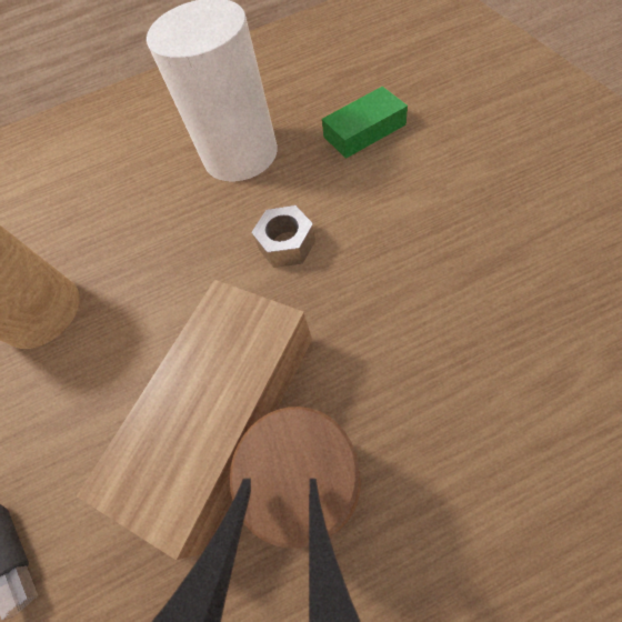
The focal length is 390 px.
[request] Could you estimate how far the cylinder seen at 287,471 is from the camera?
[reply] About 0.147 meters from the camera.
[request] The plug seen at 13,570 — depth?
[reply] Roughly 0.174 meters from the viewpoint.
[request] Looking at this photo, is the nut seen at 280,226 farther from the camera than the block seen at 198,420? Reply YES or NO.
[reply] YES.
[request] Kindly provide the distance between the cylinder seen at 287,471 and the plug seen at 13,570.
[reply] roughly 0.137 meters
